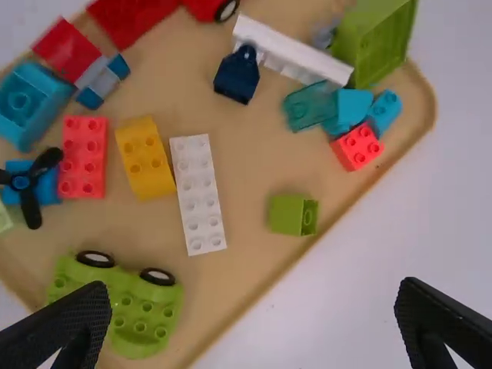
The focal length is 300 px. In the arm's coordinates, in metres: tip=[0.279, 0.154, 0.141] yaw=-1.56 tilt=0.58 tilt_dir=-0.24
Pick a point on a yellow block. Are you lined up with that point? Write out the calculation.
Yellow block: pixel (139, 141)
Going straight down, the gripper lands at: (222, 246)
Gap right in the picture ≈ -0.067 m
Gap up in the picture ≈ 0.085 m
Picture right, in the arm's axes = (cos(yaw), sin(yaw)) = (cos(-1.56), sin(-1.56)) = (0.011, -1.000)
Picture up, in the arm's axes = (-sin(yaw), cos(yaw)) = (1.000, 0.011)
Move = gap right · picture right + gap up · picture up = -0.067 · (0.011, -1.000) + 0.085 · (1.000, 0.011) = (0.084, 0.068) m
Target = tip + move = (0.279, 0.154) + (0.084, 0.068) = (0.363, 0.222) m
Distance to move = √(0.084² + 0.068²) = 0.108 m
Lined up (within 0.02 m)? 0.108 ≥ 0.02, so no
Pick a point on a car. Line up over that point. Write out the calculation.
Car: pixel (146, 297)
Going straight down, the gripper lands at: (222, 246)
Gap right in the picture ≈ -0.058 m
Gap up in the picture ≈ -0.035 m
Picture right, in the arm's axes = (cos(yaw), sin(yaw)) = (cos(-1.56), sin(-1.56)) = (0.011, -1.000)
Picture up, in the arm's axes = (-sin(yaw), cos(yaw)) = (1.000, 0.011)
Move = gap right · picture right + gap up · picture up = -0.058 · (0.011, -1.000) + (-0.035) · (1.000, 0.011) = (-0.036, 0.058) m
Target = tip + move = (0.279, 0.154) + (-0.036, 0.058) = (0.243, 0.212) m
Distance to move = √((-0.036)² + 0.058²) = 0.068 m
Lined up before moving (within 0.02 m)? 0.068 ≥ 0.02, so no
